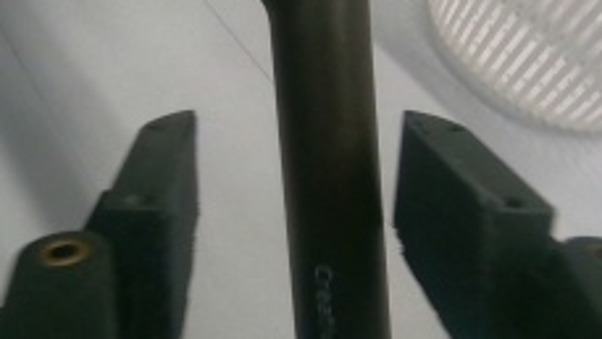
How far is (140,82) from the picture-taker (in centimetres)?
24.0

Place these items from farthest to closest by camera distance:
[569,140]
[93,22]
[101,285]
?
[569,140] > [93,22] > [101,285]

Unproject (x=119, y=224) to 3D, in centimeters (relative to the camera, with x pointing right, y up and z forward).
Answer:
(-2.4, -0.7, 7.4)

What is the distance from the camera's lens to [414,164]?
0.10 metres

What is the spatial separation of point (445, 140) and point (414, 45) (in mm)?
211

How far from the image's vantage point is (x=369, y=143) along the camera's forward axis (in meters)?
0.09

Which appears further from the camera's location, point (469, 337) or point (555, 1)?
point (555, 1)

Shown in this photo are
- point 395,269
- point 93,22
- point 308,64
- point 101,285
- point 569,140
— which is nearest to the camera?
point 101,285

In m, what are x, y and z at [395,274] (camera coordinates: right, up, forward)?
(0.035, -0.039, 0.224)

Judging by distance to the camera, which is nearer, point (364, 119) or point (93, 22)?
point (364, 119)

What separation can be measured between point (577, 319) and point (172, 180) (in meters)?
0.05

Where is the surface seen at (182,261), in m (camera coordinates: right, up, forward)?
(-0.018, -0.014, 0.086)

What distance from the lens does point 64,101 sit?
22.6cm

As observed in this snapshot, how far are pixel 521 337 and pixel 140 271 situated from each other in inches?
2.01

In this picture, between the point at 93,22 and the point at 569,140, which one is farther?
the point at 569,140

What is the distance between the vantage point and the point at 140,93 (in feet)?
0.78

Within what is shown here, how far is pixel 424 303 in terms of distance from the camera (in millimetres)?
220

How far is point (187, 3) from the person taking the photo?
0.27 meters

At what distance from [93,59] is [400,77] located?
144 mm

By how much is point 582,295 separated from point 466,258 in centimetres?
1.8

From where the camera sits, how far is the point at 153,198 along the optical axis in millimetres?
76

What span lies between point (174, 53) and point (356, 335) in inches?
7.56

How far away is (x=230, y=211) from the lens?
219mm
